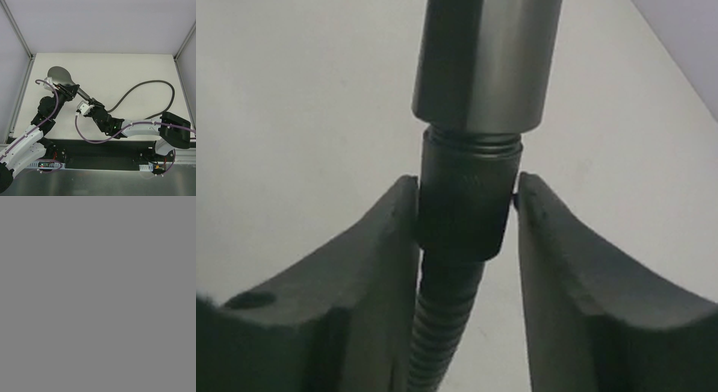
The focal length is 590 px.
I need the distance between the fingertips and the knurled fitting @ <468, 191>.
2.1 cm.
